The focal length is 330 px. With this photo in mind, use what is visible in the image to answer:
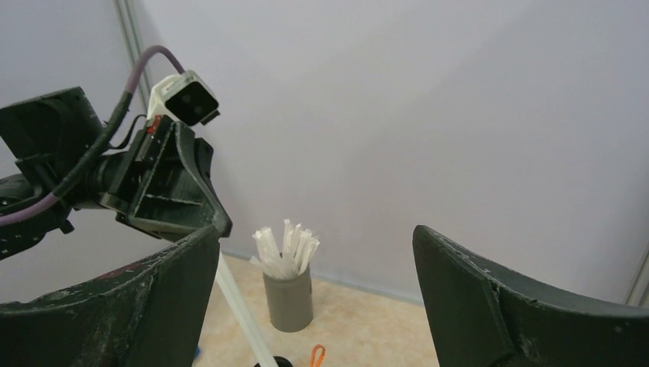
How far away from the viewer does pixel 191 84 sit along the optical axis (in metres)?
0.322

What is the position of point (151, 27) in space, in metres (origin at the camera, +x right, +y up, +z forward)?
(-0.467, 0.424, 0.894)

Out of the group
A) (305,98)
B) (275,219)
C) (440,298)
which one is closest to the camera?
(440,298)

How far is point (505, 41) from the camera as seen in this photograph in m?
0.587

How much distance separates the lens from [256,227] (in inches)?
39.92

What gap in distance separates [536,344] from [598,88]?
677mm

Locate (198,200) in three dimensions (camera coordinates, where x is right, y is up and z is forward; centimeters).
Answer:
(-10.3, -1.3, 26.9)

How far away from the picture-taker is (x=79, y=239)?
2.777 ft

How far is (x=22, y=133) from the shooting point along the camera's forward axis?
0.289 m

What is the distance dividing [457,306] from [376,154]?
67.9 centimetres

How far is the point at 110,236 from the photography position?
0.922 meters

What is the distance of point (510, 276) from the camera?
0.090m

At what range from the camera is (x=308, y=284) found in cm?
76.3

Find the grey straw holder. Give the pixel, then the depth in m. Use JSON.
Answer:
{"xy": [287, 301], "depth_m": 0.740}

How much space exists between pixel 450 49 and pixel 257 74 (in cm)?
44.6

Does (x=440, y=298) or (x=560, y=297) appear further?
(x=440, y=298)

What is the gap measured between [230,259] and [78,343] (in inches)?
40.64

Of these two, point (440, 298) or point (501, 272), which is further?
point (440, 298)
